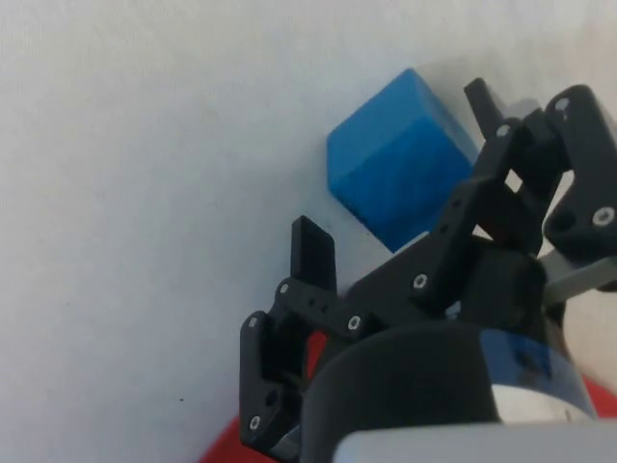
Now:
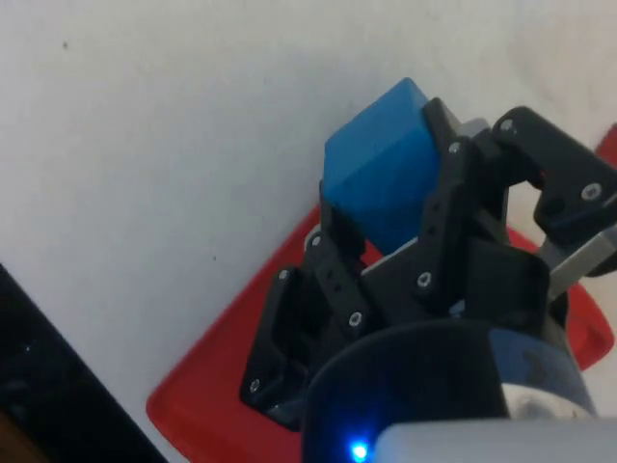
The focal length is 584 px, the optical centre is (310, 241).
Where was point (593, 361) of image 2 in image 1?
out of view
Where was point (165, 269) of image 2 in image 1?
[123, 415]
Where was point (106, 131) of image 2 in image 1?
[25, 279]
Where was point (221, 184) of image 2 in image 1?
[177, 323]
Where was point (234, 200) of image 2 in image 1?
[196, 338]
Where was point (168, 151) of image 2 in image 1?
[106, 294]
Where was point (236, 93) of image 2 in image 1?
[182, 224]
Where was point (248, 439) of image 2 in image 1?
out of view
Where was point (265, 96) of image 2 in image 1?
[219, 226]
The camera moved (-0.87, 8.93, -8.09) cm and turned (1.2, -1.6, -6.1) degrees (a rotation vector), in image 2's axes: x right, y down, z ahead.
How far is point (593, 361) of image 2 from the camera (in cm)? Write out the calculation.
Same point in image 1: out of view, so can't triangulate
Depth by eye ≈ 46.4 cm
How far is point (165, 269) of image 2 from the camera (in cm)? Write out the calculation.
Same point in image 1: (123, 415)
Lens distortion: small
Without the rotation = (123, 415) rotated by (-1.2, 1.6, 6.1) degrees = (122, 407)
Shift in y = 407 - 269 = 138 px
Pixels from centre = 407 - 241 = 166 px
Depth = (focal length × move down - pixels from centre × move ahead) / shift = (584 × 8.93 - 166 × (-8.09)) / 138 = (5215.12 - (-1342.94)) / 138 = 6558.06 / 138 = 47.5 cm
